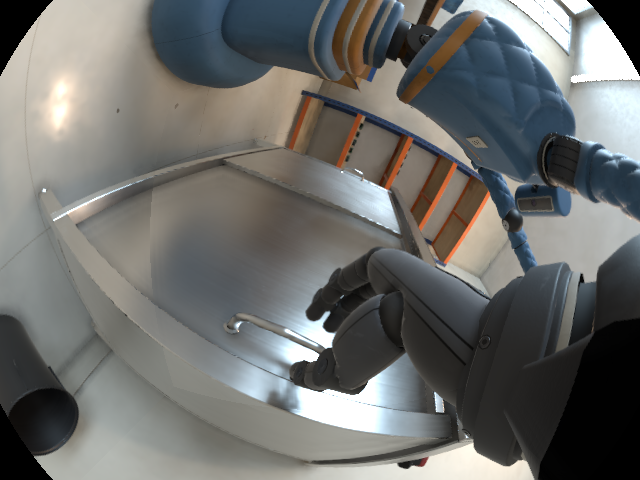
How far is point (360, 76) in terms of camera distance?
107.3 cm

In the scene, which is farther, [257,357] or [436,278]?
[257,357]

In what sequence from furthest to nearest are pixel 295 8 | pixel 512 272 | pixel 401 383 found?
pixel 512 272 → pixel 295 8 → pixel 401 383

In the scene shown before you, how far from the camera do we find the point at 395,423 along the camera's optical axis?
16.2cm

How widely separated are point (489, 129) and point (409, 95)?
0.201 metres

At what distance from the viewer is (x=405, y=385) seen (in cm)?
23.4

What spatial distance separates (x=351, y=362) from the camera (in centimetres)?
8.2

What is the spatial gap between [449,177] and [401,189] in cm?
61.3

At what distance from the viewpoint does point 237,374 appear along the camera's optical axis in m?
0.165

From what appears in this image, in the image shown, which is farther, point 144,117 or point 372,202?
point 372,202

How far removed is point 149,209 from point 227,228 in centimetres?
17.7

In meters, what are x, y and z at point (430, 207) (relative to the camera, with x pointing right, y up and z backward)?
(0.920, 0.271, -1.629)

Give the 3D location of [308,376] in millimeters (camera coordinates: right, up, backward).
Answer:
(-7, -80, -109)

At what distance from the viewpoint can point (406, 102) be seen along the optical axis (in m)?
0.452

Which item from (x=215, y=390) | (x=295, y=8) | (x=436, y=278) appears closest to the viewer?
(x=436, y=278)

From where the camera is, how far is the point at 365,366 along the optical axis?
8.0cm

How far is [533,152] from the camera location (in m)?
0.268

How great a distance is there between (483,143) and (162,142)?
943mm

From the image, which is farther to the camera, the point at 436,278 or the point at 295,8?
the point at 295,8

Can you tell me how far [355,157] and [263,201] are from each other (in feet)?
5.623

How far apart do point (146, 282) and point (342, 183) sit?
2.675 feet

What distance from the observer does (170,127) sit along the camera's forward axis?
1.783ft

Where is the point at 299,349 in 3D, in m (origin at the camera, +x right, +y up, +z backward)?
(-0.025, -0.134, -0.241)
